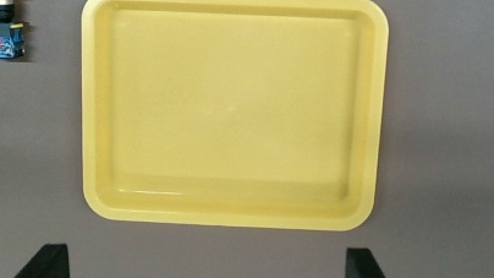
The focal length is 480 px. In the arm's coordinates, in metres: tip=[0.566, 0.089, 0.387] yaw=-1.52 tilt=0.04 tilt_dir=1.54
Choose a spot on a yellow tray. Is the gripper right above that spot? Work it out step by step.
Yellow tray: at (234, 103)
Going straight down, the gripper lands at: (243, 99)
Offset right in the image ≈ -0.011 m
Offset up in the image ≈ -0.004 m
Image right, in the arm's axes = (cos(yaw), sin(yaw)) = (cos(-1.52), sin(-1.52)) = (0.051, -0.999)
Image up, in the arm's axes = (-sin(yaw), cos(yaw)) = (0.999, 0.051)
Move = offset right × image right + offset up × image up = -0.011 × (0.051, -0.999) + (-0.004) × (0.999, 0.051) = (-0.005, 0.011) m
New position = tip + move = (0.566, 0.089) + (-0.005, 0.011) = (0.561, 0.100) m
Distance to move = √((-0.005)² + 0.011²) = 0.012 m
Lined up (within 0.02 m)? 0.012 < 0.02, so yes
